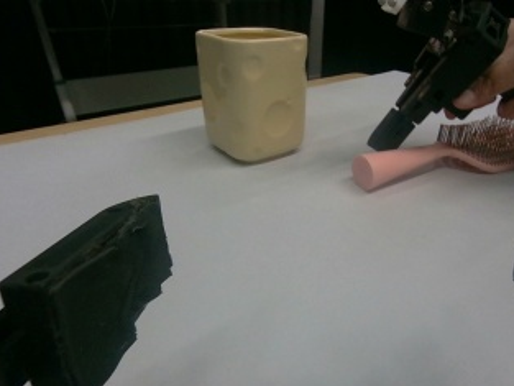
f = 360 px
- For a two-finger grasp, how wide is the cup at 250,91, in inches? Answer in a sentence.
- In reality, the cup at 250,91 is 3.7 inches wide.
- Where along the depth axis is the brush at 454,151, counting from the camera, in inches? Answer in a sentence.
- Measured from the camera, the brush at 454,151 is 13.4 inches away.
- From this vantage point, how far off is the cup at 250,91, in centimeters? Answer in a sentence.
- In camera coordinates, the cup at 250,91 has a depth of 29.7 centimeters.
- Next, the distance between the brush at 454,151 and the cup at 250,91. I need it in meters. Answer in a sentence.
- The brush at 454,151 and the cup at 250,91 sit about 0.199 meters from each other.
